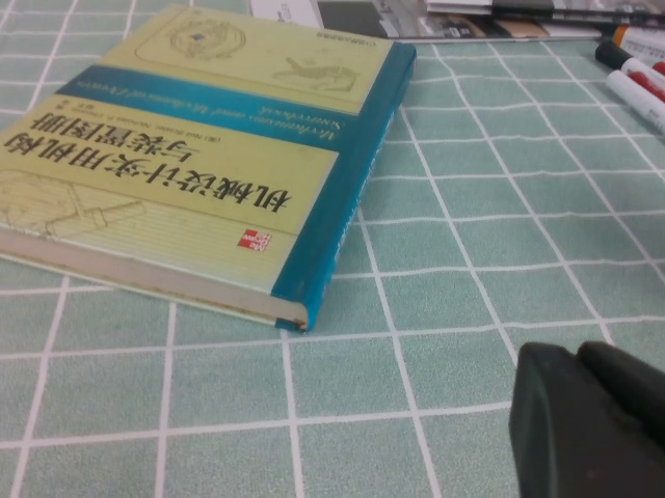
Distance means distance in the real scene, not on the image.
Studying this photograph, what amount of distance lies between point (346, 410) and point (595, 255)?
164 millimetres

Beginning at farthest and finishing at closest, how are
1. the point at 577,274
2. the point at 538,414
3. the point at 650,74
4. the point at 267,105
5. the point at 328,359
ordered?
the point at 650,74
the point at 267,105
the point at 577,274
the point at 328,359
the point at 538,414

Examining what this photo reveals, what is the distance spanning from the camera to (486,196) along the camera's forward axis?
14.21 inches

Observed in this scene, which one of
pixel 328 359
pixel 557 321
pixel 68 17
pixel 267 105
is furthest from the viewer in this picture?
pixel 68 17

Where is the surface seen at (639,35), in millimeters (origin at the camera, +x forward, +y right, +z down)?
(515, 255, -180)

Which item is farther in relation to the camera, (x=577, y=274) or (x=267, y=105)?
(x=267, y=105)

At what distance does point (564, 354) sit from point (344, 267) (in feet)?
0.681

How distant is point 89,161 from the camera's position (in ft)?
1.070

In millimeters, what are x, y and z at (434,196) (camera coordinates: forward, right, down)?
(359, 62, -34)

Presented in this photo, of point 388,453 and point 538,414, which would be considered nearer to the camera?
point 538,414

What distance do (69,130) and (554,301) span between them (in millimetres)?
268

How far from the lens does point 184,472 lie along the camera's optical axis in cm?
22.9

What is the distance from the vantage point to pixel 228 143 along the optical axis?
1.132ft

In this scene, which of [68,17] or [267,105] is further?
[68,17]

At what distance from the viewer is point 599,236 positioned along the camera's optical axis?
340 millimetres

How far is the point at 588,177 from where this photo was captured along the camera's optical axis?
0.382 m

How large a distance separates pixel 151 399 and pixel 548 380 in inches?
7.43

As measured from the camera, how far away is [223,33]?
443 millimetres

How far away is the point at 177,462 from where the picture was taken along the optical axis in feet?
0.758

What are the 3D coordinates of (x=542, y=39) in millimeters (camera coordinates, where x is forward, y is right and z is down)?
(531, 182, -182)

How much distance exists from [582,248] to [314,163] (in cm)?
14.8

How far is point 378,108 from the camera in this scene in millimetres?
385

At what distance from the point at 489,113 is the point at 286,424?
280mm
